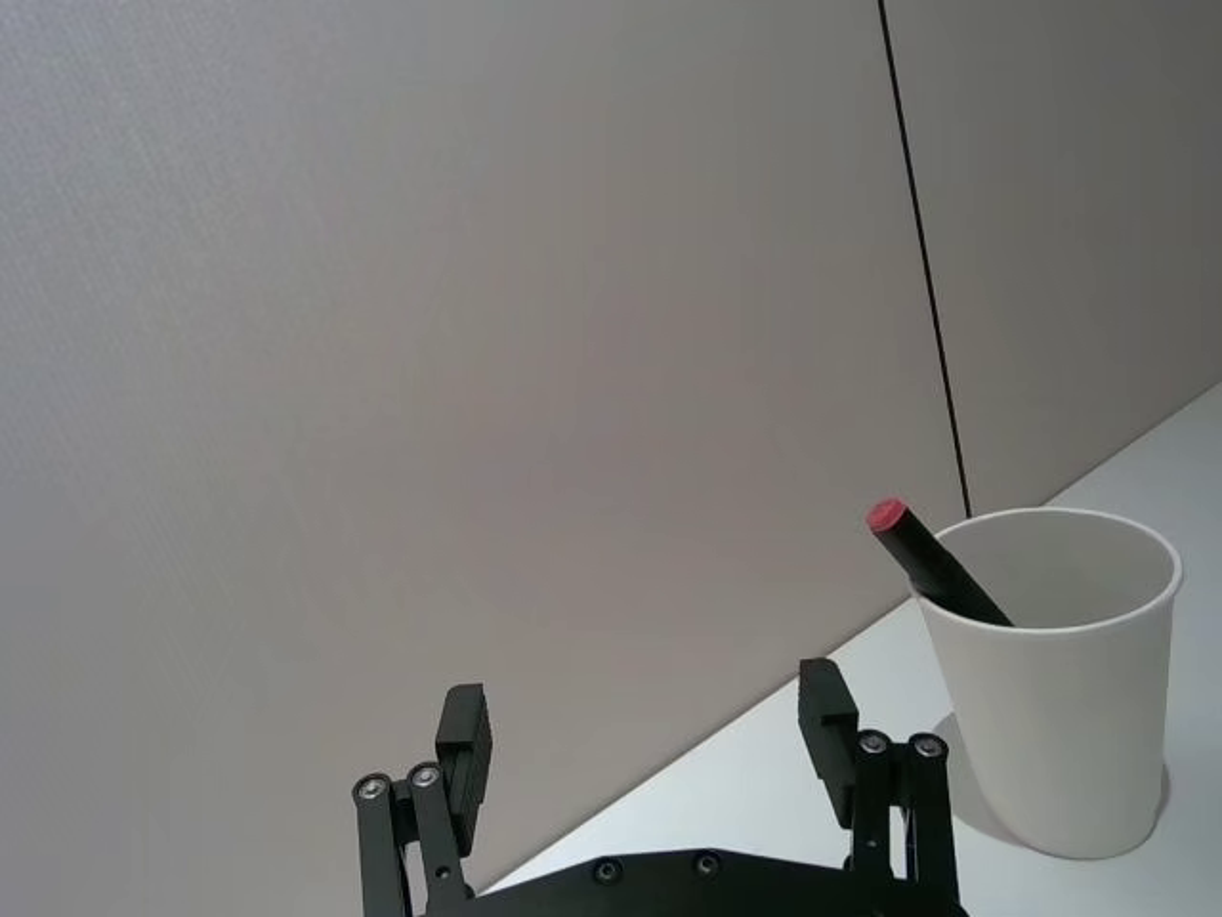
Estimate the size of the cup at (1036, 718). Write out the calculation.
Real size ≈ 13.4 cm
Edge pixels: (1025, 843), (1056, 508)
Size in the image = √((1056 - 1025)² + (843 - 508)²) = 336 px
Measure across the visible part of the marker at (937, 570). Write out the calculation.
Real size ≈ 1.9 cm
Edge pixels: (916, 590), (953, 557)
Size in the image = √((953 - 916)² + (590 - 557)²) = 50 px
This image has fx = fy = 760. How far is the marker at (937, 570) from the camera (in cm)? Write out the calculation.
Distance from the camera = focal length · real size / size in the image = 760 · 1.9 / 50 = 28.9 cm
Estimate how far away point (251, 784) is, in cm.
31.2
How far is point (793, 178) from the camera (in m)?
0.407
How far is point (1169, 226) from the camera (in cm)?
57.7
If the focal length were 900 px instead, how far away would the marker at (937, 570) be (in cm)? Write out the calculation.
Distance from the camera = focal length · real size / size in the image = 900 · 1.9 / 50 = 34.2 cm
